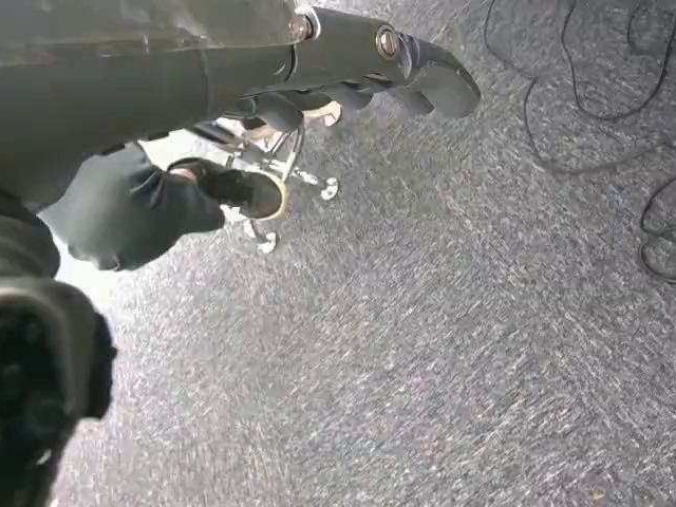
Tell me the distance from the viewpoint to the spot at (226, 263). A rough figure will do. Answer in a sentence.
In this image, the depth of the spot at (226, 263) is roughly 1.22 m.

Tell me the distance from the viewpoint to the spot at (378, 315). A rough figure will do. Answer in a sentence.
In this image, the depth of the spot at (378, 315) is roughly 0.81 m.

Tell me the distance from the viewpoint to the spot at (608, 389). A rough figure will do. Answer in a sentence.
In this image, the depth of the spot at (608, 389) is roughly 0.52 m.

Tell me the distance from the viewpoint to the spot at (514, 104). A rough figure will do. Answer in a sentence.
In this image, the depth of the spot at (514, 104) is roughly 0.75 m.

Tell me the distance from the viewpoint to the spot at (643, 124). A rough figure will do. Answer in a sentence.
In this image, the depth of the spot at (643, 124) is roughly 0.59 m.

